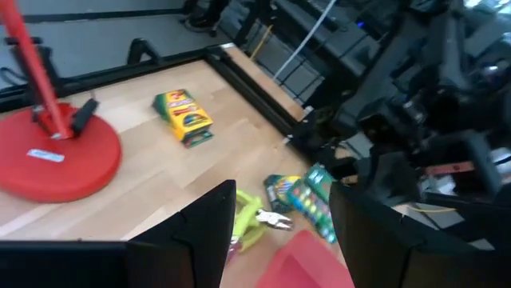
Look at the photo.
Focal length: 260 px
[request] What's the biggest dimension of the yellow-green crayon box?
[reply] Approx. 11.9 centimetres.
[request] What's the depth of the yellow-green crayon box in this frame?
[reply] Approx. 49.6 centimetres.
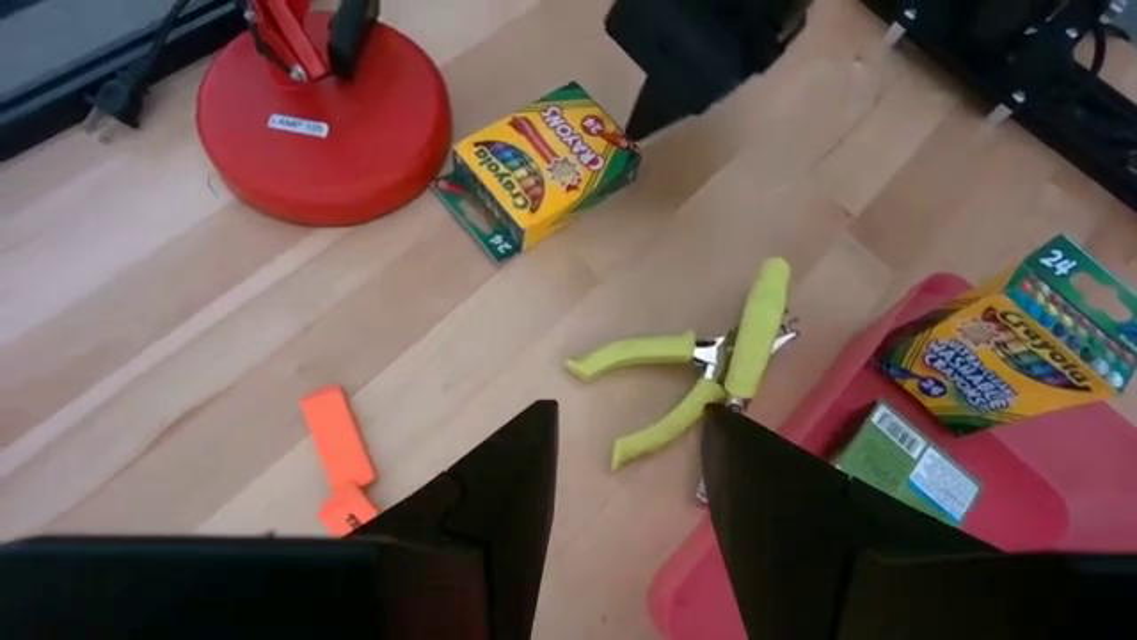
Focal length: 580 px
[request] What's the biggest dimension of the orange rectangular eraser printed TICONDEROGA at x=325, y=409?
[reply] Approx. 5.3 centimetres.
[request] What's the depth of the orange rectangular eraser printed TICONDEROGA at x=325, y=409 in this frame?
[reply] Approx. 29.9 centimetres.
